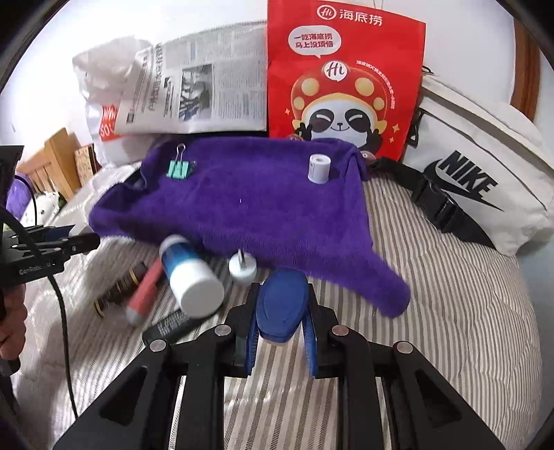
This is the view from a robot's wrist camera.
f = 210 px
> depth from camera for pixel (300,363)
0.137 m
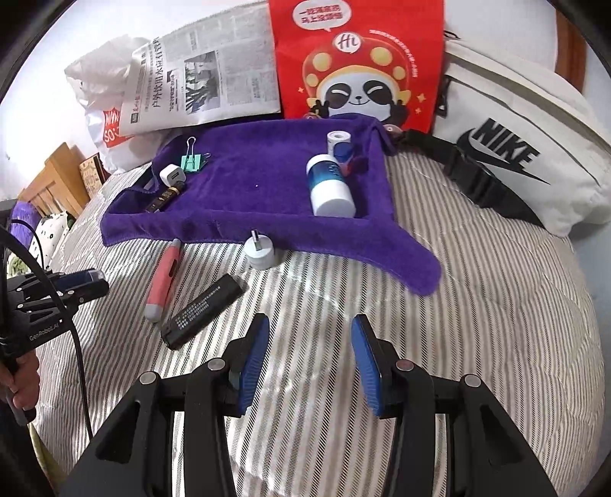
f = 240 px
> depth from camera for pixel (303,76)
0.256 m
